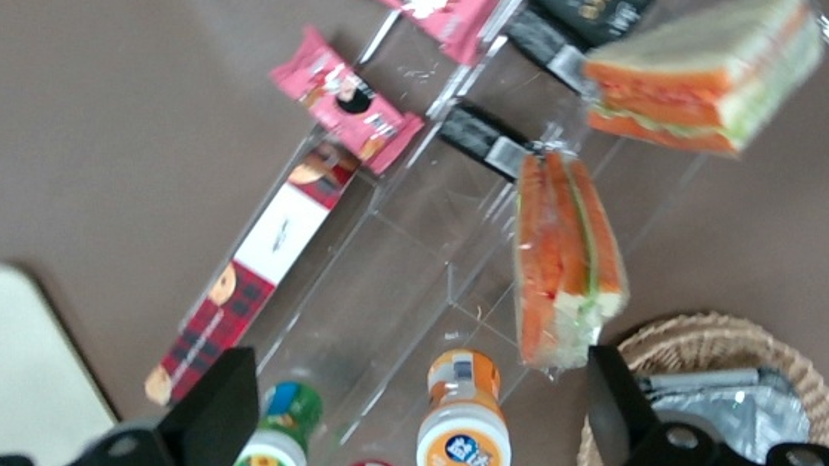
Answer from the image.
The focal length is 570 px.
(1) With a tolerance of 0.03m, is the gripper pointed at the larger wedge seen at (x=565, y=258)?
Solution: No
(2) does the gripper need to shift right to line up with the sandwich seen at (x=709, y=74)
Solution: Yes
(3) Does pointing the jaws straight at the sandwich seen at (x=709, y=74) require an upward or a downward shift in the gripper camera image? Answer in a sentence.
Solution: In the wrist camera frame, the gripper points at the sandwich seen at (x=709, y=74) by going up.
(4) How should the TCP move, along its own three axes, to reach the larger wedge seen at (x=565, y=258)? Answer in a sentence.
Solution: The gripper should go 0.063m to the right, 0.021m down and 0.147m forward.
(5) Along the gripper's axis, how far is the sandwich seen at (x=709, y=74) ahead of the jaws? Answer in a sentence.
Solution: The sandwich seen at (x=709, y=74) lies ahead of the gripper tips, along the gripper axis, by 0.131m.
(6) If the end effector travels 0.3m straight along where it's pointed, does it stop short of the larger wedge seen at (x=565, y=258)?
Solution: No
